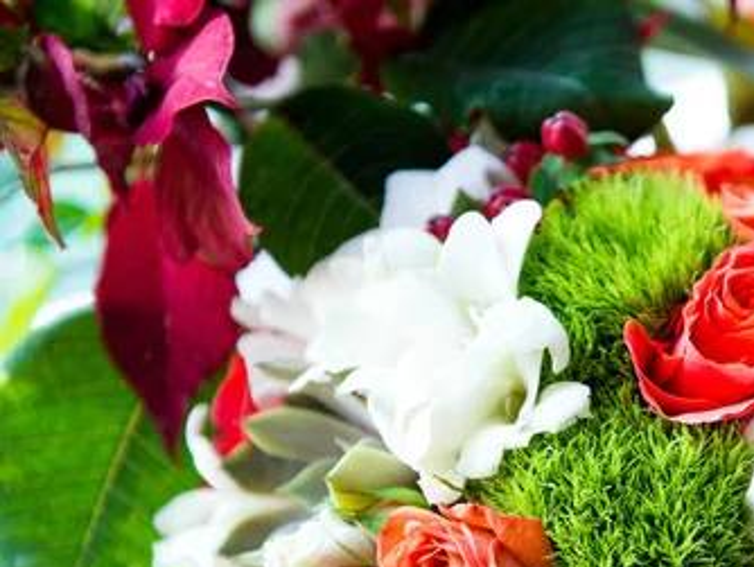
| depth of the green trick dianthus @ 642,529 | 55.7 centimeters |
| depth of the wedding bouquet @ 680,484 | 55.7 centimeters |
| depth of the red leaf @ 161,312 | 65.4 centimeters |
| depth of the rose bud @ 743,330 | 56.6 centimeters |
